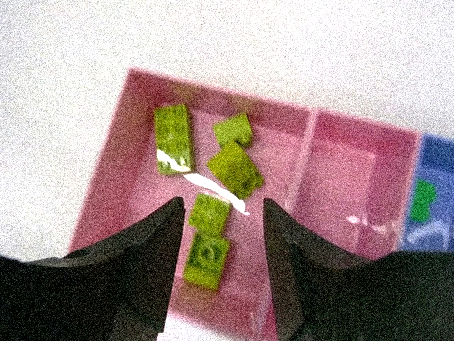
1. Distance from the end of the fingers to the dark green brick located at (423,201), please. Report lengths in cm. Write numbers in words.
seventeen centimetres
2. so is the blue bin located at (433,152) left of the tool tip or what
no
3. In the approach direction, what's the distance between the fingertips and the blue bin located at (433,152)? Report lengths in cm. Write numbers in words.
seven centimetres
